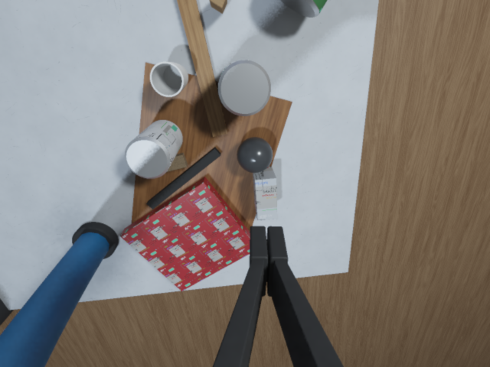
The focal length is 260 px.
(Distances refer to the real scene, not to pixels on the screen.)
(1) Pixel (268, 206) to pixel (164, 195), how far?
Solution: 21.1 cm
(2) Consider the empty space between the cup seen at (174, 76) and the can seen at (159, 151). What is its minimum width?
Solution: 5.3 cm
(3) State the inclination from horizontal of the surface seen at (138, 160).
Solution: 0 deg
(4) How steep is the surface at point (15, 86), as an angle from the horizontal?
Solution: 0 deg
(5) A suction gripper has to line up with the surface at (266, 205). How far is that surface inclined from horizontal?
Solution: 0 deg
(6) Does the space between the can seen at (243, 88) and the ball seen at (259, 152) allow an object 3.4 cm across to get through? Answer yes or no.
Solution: Yes
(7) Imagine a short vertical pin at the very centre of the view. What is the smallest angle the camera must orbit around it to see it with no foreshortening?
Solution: 64 deg
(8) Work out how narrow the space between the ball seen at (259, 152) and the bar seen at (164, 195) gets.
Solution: 3.4 cm
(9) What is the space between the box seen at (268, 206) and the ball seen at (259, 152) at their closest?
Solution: 0.6 cm
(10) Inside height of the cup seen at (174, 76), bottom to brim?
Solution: 6.6 cm
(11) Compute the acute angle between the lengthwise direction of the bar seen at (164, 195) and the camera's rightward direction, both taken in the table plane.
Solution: 38 deg
